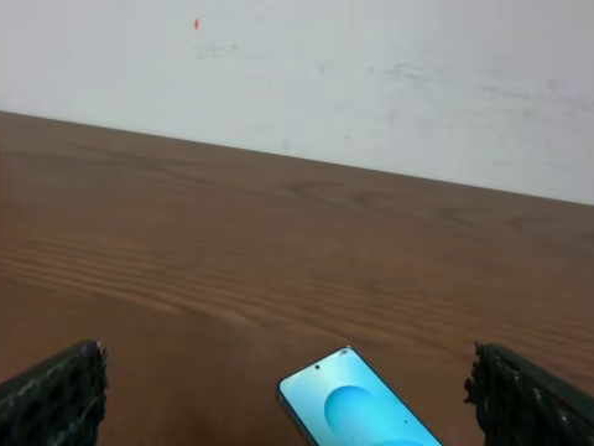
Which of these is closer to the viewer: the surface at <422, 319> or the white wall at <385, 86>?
surface at <422, 319>
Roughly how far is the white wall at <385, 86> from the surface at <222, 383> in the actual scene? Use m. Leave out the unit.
0.446
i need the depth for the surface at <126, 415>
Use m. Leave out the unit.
0.243
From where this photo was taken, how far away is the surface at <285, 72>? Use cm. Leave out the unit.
55.8
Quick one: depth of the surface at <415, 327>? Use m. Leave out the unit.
0.344
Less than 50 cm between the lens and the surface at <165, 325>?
yep
